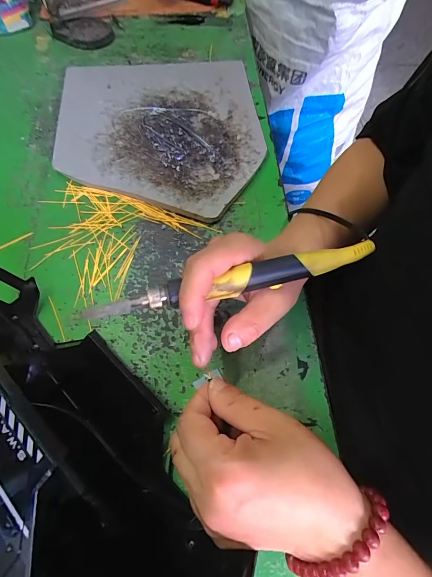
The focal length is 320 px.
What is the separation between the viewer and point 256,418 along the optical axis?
7.57 inches

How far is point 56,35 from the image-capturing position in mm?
524

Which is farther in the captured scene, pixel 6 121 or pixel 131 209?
pixel 6 121

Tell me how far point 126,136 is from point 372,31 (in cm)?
48.8

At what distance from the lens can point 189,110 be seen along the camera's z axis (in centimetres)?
41.6

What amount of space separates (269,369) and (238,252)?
0.413 ft

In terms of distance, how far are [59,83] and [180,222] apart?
1.037 ft

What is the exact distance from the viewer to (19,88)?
1.491 ft

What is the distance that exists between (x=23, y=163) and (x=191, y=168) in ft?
0.693

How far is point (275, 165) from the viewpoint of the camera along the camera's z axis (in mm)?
394

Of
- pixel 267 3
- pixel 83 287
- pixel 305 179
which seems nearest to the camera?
pixel 83 287

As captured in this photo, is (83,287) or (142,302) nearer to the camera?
(142,302)

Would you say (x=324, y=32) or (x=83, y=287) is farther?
(x=324, y=32)

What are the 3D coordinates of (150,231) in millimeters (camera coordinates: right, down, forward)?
(-71, -63, 346)

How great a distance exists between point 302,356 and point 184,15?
1.909 ft

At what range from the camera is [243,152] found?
385 mm

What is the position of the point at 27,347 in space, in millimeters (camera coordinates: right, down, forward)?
(-158, 49, 265)

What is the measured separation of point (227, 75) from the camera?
0.448m

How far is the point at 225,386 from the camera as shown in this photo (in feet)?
0.686

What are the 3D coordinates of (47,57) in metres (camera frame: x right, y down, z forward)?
(-0.261, -0.358, 0.488)

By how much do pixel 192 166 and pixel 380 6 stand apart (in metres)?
0.453

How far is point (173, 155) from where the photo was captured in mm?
378

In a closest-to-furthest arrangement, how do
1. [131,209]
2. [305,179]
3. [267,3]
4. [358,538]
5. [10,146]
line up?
1. [358,538]
2. [131,209]
3. [10,146]
4. [267,3]
5. [305,179]
